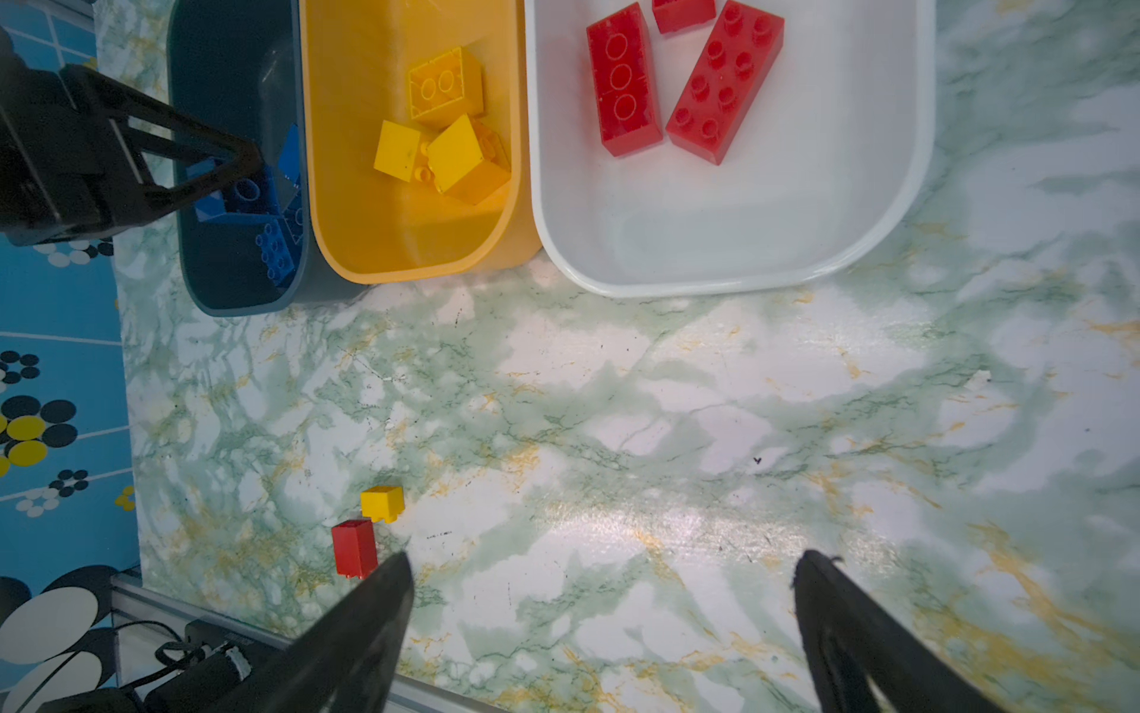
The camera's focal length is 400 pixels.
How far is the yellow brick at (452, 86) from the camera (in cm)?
29.1
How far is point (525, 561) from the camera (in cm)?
28.8
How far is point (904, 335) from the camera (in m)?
0.197
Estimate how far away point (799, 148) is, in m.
0.209
